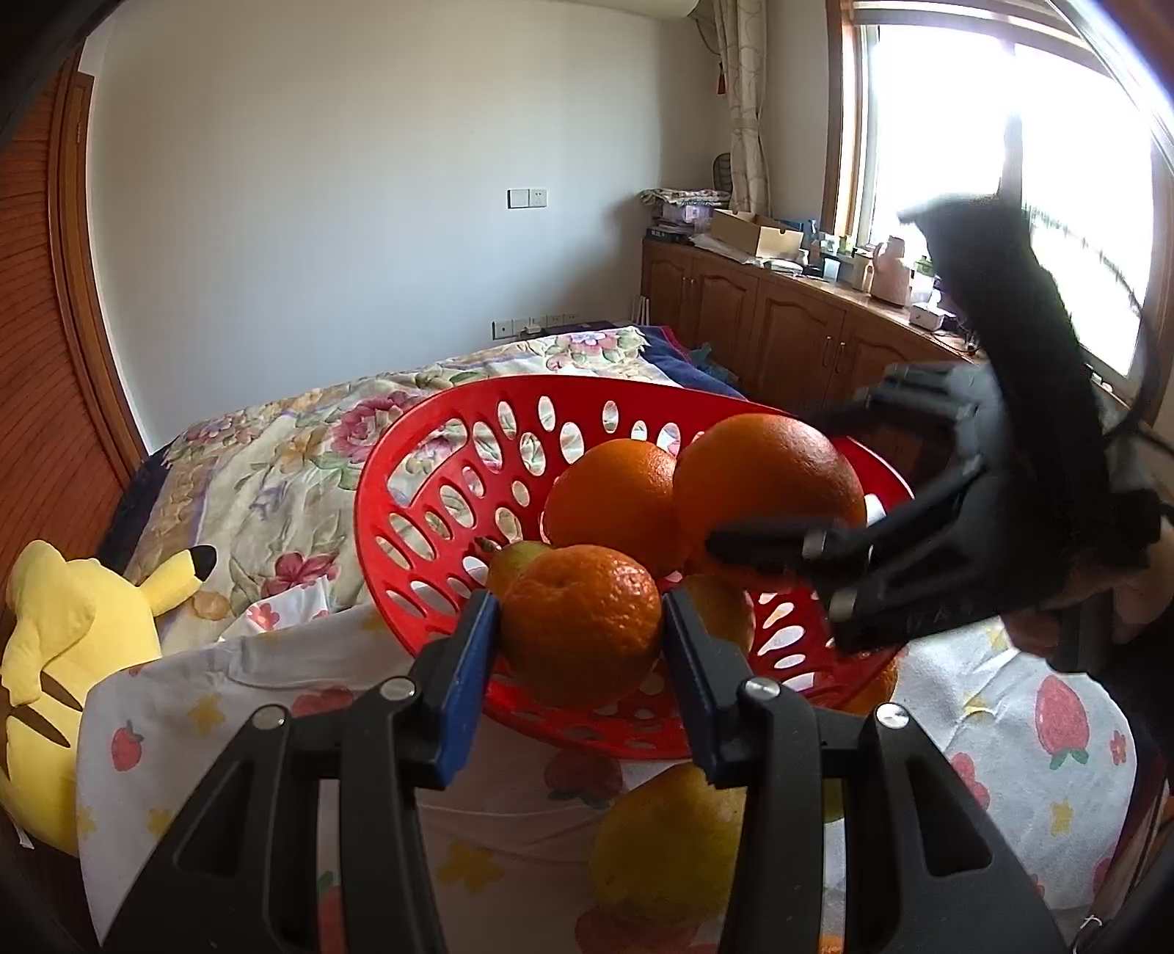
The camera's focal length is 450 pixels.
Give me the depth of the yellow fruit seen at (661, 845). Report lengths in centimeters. 10 cm.
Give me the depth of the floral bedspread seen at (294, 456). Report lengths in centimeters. 82 cm.
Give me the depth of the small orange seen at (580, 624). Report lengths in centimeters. 10 cm.
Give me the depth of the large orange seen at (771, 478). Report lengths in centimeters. 16 cm.
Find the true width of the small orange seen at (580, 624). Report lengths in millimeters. 38 mm.
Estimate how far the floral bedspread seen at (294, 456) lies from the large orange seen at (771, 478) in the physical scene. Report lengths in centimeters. 96 cm.
